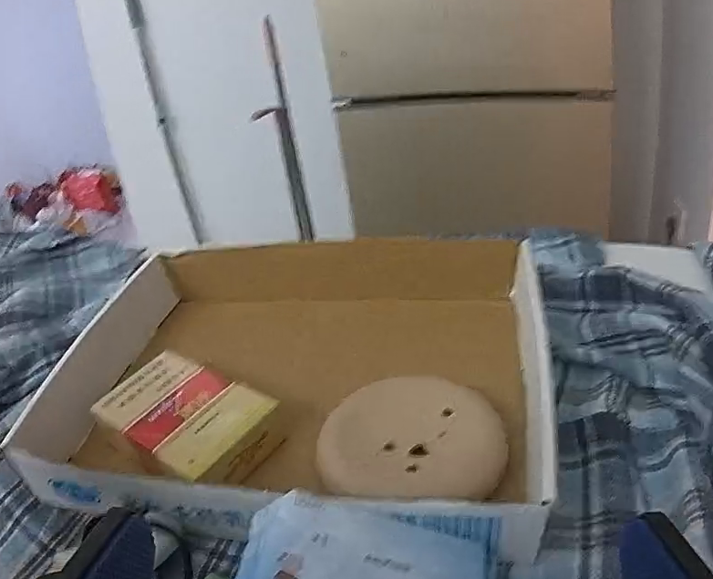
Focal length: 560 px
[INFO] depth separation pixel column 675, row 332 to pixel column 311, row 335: 4 in
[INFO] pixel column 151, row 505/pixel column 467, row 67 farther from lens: pixel column 467, row 67
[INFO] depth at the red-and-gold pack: 10 in
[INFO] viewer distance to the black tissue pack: not in this picture
